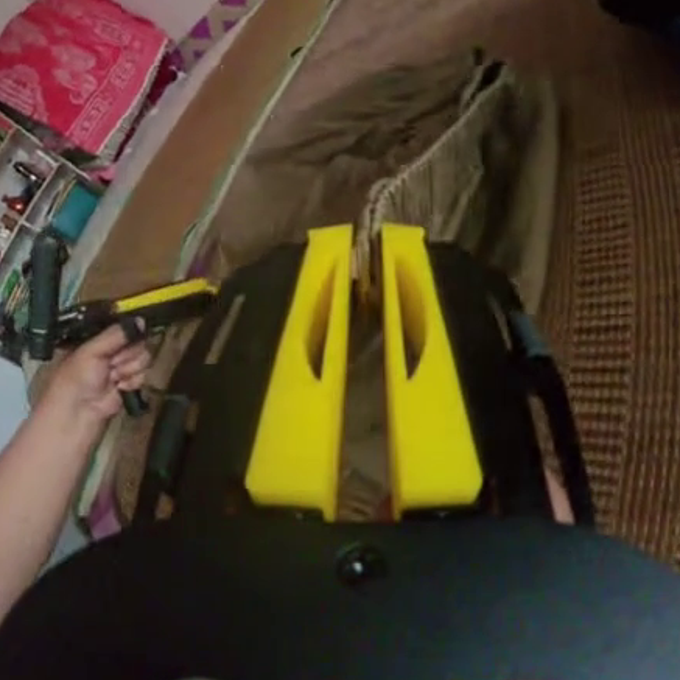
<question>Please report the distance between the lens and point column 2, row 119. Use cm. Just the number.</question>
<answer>215.3</answer>
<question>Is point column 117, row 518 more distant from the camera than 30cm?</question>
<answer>Yes</answer>
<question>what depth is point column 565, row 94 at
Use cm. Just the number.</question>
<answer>29.5</answer>
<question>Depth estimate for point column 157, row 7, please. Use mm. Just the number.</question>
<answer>2094</answer>
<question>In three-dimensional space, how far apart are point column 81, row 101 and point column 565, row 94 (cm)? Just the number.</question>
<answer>288.7</answer>
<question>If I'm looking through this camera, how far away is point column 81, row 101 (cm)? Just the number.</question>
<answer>220.4</answer>
